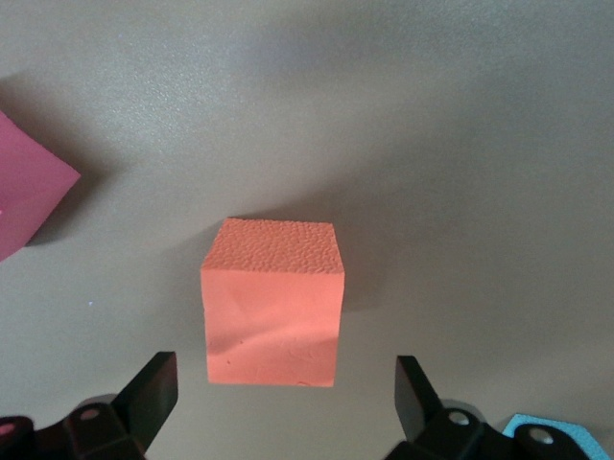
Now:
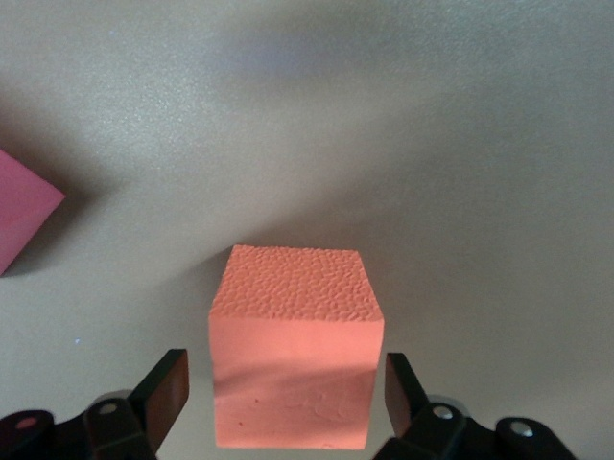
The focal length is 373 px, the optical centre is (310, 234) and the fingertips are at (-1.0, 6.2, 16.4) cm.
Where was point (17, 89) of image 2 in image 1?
[41, 84]
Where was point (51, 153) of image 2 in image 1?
[68, 138]
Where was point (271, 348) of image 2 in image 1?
[252, 296]
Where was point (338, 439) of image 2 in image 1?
[310, 377]
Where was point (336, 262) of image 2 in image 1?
[311, 231]
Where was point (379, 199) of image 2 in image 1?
[362, 182]
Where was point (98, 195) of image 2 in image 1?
[109, 175]
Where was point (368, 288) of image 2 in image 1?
[336, 251]
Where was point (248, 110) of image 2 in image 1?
[236, 101]
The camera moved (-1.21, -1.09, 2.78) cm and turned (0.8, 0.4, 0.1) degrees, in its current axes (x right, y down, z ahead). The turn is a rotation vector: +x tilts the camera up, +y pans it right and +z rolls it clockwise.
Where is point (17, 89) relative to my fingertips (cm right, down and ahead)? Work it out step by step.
Match in image 1: (41, 84)
Lens distortion: small
Corrected for the turn = (41, 84) rotated by (-0.8, -0.4, -0.1) degrees = (38, 90)
Shift in x = 38 - 17 = 21 px
Pixels from centre = 38 - 310 = -272 px
Depth = (focal length * move right - pixels from centre * move ahead) / shift = (373 * (-1.21) - (-272) * 2.78) / 21 = (-451.33 - (-756.16)) / 21 = 304.83 / 21 = 14.5 cm
Right of the camera = (x - centre x) * depth / focal length = (17 - 310) * 14.5 / 373 = -11.4 cm
Down from the camera = (y - centre y) * depth / focal length = (89 - 234) * 14.5 / 373 = -5.6 cm
Offset = (right, down, depth) - fingertips = (-11.4, -5.6, 14.5) - (-1.0, 6.2, 16.4) = (-10.4, -11.8, -1.9) cm
Would closing now pinch that exact spot? no
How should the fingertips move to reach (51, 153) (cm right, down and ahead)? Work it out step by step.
Match in image 1: (68, 138)
Lens distortion: small
Corrected for the turn = (68, 138) rotated by (-0.8, -0.4, -0.1) degrees = (65, 144)
Shift in x = 65 - 51 = 14 px
Pixels from centre = 65 - 310 = -245 px
Depth = (focal length * move right - pixels from centre * move ahead) / shift = (373 * (-1.21) - (-245) * 2.78) / 14 = (-451.33 - (-681.1)) / 14 = 229.77 / 14 = 16.4 cm
Right of the camera = (x - centre x) * depth / focal length = (51 - 310) * 16.4 / 373 = -11.4 cm
Down from the camera = (y - centre y) * depth / focal length = (153 - 234) * 16.4 / 373 = -3.6 cm
Offset = (right, down, depth) - fingertips = (-11.4, -3.6, 16.4) - (-1.0, 6.2, 16.4) = (-10.4, -9.8, 0.0) cm
Would closing now pinch that exact spot? no
